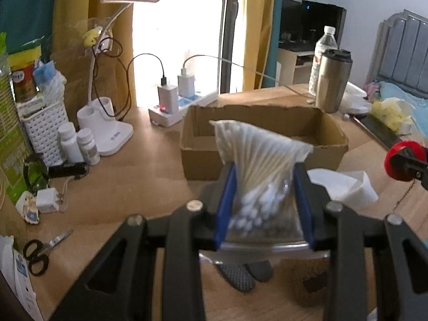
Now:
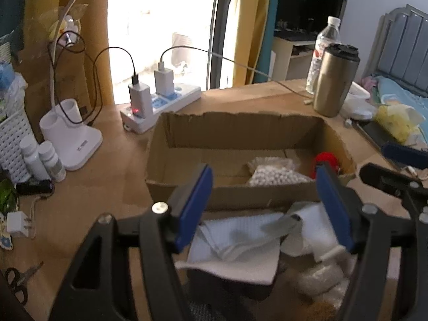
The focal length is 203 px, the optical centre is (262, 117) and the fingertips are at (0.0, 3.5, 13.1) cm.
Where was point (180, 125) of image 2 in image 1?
[205, 116]
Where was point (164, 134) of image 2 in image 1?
[192, 123]
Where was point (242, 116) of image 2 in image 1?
[255, 108]
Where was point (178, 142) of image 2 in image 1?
[202, 131]
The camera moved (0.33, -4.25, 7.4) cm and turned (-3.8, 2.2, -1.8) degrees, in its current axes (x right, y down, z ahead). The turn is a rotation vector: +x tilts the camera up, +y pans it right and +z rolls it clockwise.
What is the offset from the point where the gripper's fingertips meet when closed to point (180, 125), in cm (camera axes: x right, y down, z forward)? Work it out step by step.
In image 1: (205, 116)
Lens distortion: small
Without the rotation = (205, 116) rotated by (3.8, -2.2, 1.8) degrees = (197, 100)
Parallax in y = 100 - 125 = -25 px
Pixels from centre = 100 - 117 = -17 px
Depth = (focal length * move down - pixels from centre * move ahead) / parallax = (203 * (-4.25) - (-17) * 7.4) / (-25) = (-862.75 - (-125.8)) / (-25) = -736.95 / (-25) = 29.5 cm
Right of the camera ≈ -12.7 cm
Down from the camera ≈ 1.2 cm
Offset = (right, down, depth) - fingertips = (-12.7, 1.2, 29.5) - (0.0, 3.5, 13.1) = (-12.7, -2.3, 16.4) cm
Would the fingertips close on that exact spot? no
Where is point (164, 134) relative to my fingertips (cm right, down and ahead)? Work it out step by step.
In image 1: (192, 123)
Lens distortion: noticeable, but triangulation still works here
Without the rotation = (192, 123) rotated by (3.8, -2.2, 1.8) degrees = (183, 107)
Parallax in y = 107 - 134 = -27 px
Pixels from centre = 107 - 117 = -10 px
Depth = (focal length * move down - pixels from centre * move ahead) / parallax = (203 * (-4.25) - (-10) * 7.4) / (-27) = (-862.75 - (-74)) / (-27) = -788.75 / (-27) = 29.2 cm
Right of the camera ≈ -15.4 cm
Down from the camera ≈ 2.6 cm
Offset = (right, down, depth) - fingertips = (-15.4, 2.6, 29.2) - (0.0, 3.5, 13.1) = (-15.4, -0.9, 16.1) cm
Would the fingertips close on that exact spot? no
